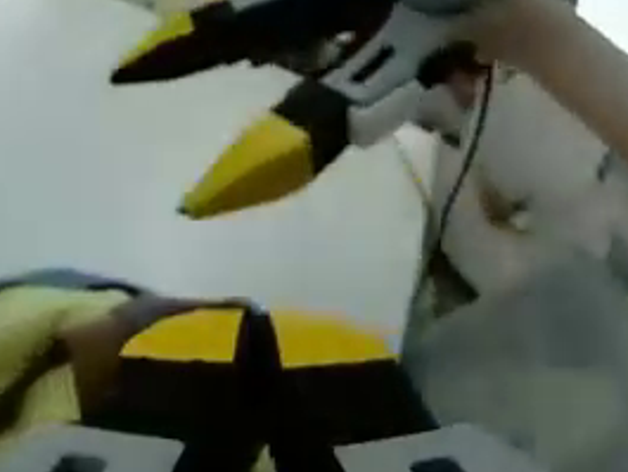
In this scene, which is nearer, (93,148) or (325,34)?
(325,34)

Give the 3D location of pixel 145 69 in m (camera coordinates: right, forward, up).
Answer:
(-0.074, 0.203, 0.071)

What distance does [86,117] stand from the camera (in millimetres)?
500

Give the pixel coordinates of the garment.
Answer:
[8, 368]

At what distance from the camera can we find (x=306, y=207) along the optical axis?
52.5cm

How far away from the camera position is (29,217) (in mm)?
359

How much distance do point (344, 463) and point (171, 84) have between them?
652 millimetres

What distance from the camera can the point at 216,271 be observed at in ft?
1.33

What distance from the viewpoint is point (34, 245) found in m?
0.34

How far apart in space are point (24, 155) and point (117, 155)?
9.6cm

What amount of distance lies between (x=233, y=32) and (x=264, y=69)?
24.30 inches

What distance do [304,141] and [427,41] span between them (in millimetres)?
79

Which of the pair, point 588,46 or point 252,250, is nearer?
point 588,46

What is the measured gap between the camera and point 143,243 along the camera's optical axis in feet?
1.30

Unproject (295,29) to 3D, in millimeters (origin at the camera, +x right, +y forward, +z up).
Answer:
(-8, 216, 94)

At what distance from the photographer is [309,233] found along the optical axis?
0.49 meters

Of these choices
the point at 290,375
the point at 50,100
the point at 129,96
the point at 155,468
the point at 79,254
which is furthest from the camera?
the point at 129,96

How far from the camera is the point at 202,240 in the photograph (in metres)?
0.43
